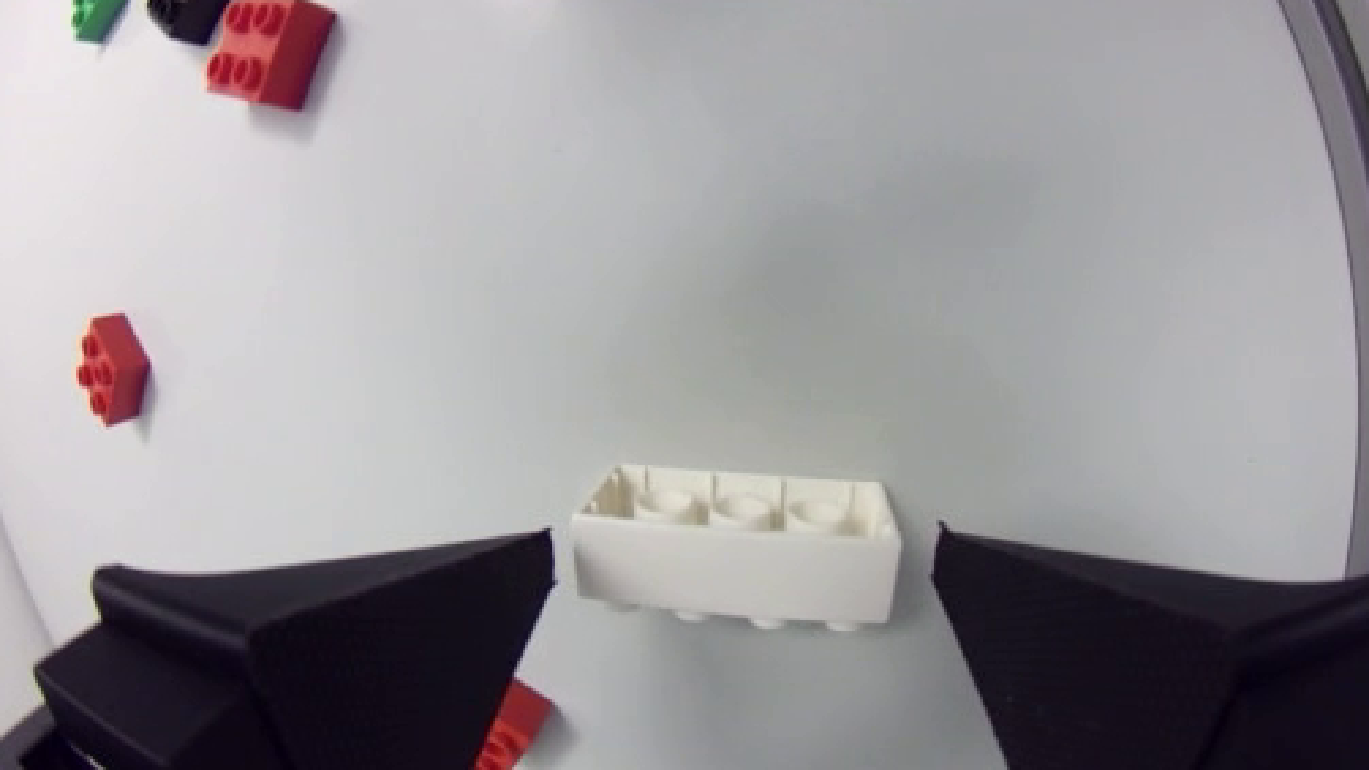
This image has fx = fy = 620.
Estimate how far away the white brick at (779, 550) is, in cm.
11.0
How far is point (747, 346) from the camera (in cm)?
13.6
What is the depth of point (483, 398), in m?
0.144
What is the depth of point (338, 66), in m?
0.129
